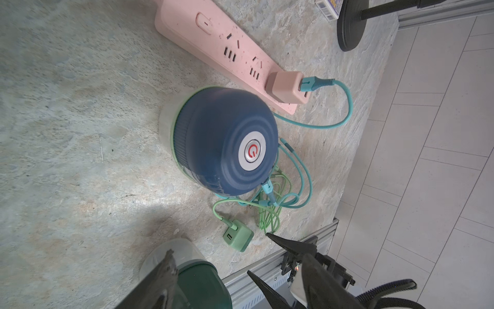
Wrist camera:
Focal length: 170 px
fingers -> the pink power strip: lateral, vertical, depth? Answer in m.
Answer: 0.043 to the left / 0.123 up / 0.133 forward
